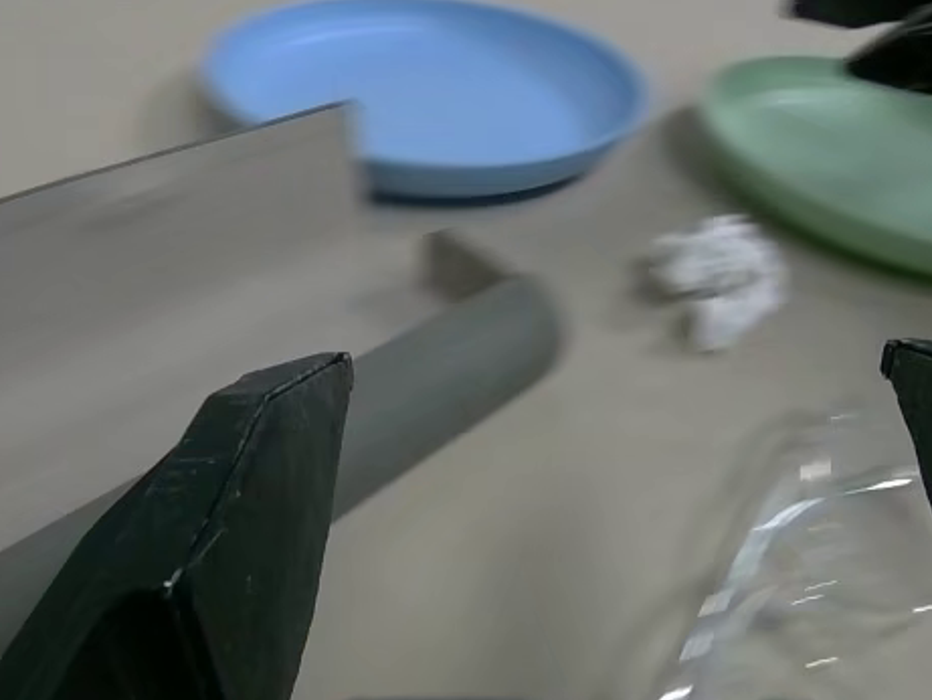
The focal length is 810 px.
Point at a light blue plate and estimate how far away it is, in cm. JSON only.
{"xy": [534, 94], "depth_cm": 38.9}
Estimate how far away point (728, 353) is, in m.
0.26
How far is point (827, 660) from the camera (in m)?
0.17
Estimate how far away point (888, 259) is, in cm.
28.6
